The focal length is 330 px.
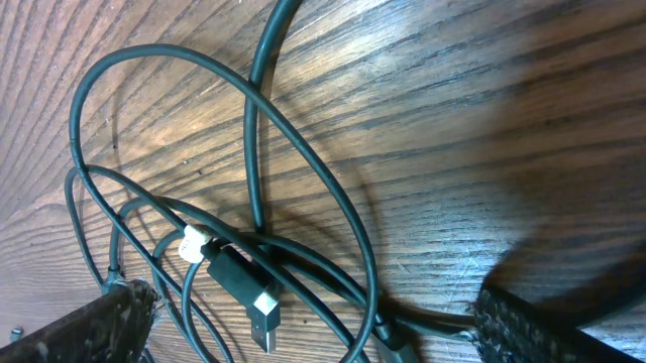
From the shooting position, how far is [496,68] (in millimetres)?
71

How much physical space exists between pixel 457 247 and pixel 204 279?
12.3cm

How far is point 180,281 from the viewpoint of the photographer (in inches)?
6.84

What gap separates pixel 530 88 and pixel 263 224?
91mm

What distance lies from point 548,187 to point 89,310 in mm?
109

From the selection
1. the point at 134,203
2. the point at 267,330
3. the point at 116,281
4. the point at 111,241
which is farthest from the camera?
the point at 116,281

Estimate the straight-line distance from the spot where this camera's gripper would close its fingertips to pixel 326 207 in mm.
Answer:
29

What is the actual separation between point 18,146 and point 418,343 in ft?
0.807

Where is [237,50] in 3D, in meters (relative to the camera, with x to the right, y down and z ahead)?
(-0.025, -0.039, 0.099)

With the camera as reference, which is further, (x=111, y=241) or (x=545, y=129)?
(x=111, y=241)

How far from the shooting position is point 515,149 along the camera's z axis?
3.00 inches

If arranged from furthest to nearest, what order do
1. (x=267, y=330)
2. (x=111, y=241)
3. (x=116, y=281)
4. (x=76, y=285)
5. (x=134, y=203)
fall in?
(x=76, y=285) > (x=116, y=281) > (x=111, y=241) > (x=134, y=203) > (x=267, y=330)

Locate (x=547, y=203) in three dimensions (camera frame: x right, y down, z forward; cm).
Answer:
(5.4, 0.6, 7.8)

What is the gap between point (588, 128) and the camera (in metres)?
0.068

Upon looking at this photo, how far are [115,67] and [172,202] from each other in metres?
0.058

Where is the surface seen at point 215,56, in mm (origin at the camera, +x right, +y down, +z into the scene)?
(-33, -39, 104)

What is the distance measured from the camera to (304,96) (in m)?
0.096

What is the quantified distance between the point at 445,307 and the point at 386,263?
2.3cm

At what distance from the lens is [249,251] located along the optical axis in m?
0.115

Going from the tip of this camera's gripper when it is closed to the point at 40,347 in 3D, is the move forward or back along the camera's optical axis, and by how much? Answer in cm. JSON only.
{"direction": "back", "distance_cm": 3.5}

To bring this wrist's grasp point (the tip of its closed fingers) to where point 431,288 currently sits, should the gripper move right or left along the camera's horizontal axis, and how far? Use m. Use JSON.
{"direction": "right", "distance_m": 0.035}

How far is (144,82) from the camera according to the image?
0.406ft

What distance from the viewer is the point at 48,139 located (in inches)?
6.94

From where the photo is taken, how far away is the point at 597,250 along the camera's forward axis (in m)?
0.077

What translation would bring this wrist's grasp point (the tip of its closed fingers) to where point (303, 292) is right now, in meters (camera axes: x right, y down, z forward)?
(-0.006, 0.005, 0.019)

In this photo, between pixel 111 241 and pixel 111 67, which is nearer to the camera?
pixel 111 67
